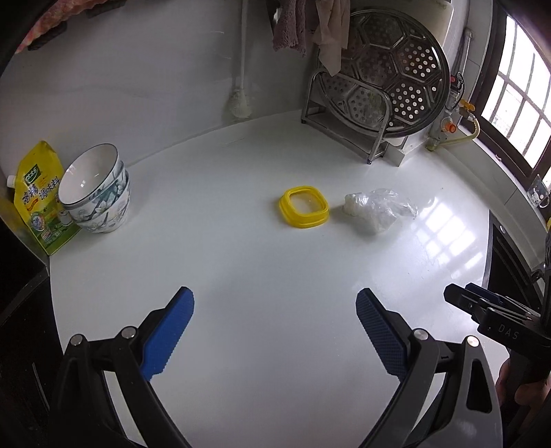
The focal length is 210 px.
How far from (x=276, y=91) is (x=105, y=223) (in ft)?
1.391

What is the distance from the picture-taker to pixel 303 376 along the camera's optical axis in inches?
7.25

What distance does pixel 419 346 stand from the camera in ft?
0.194

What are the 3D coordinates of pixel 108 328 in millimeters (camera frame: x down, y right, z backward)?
(122, -207, -180)

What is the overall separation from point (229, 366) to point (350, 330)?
14.3cm

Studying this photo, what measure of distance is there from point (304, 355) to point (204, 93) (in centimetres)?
42.9

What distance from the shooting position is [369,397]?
0.167 meters

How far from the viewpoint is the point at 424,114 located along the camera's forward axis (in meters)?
0.280

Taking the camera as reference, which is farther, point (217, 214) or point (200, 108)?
point (200, 108)

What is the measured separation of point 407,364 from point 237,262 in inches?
8.85

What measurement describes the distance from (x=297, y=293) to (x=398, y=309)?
144mm

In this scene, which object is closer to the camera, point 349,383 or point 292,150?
point 349,383

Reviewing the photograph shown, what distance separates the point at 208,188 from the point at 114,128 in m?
0.200

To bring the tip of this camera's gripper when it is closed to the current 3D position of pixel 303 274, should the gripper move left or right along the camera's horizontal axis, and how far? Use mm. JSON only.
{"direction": "right", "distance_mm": 36}

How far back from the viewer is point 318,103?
44.7 centimetres

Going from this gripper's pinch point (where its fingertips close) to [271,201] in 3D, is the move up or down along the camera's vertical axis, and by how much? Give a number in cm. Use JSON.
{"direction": "up", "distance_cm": 8.0}

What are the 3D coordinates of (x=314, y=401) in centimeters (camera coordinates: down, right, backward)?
(18.0, 4.1, -16.6)

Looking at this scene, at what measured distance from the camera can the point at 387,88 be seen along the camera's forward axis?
30.6cm

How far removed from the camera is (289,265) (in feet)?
0.861

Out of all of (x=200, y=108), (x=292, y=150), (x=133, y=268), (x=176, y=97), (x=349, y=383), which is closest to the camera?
(x=349, y=383)

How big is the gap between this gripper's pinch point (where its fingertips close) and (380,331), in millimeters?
70

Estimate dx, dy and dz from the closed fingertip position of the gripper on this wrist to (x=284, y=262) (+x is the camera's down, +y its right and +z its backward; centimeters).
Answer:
(0.4, 1.2, -13.5)

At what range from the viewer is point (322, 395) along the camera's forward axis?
0.170 metres

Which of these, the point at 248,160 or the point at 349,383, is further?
the point at 248,160

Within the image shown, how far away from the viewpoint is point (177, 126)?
0.322 m

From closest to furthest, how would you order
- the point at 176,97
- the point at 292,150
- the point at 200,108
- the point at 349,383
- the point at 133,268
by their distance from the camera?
the point at 349,383 → the point at 133,268 → the point at 176,97 → the point at 200,108 → the point at 292,150

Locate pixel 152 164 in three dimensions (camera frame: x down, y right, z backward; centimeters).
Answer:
(-12.2, -22.7, -32.8)
